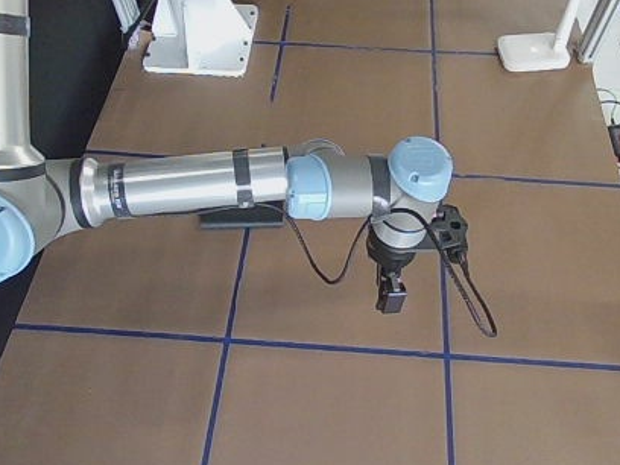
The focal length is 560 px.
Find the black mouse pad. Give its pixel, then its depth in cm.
(239, 216), 115.1 cm
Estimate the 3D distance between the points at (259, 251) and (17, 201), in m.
0.582
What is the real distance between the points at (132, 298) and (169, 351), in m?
0.136
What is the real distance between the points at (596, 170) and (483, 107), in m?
0.292
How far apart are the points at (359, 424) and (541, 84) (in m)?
0.929
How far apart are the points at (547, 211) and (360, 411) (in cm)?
57.2
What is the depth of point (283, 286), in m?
1.085
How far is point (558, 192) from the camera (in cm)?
121.6
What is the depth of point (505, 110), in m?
1.351
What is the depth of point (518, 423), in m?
0.940
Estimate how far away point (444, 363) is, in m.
1.000
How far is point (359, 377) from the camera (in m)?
0.986
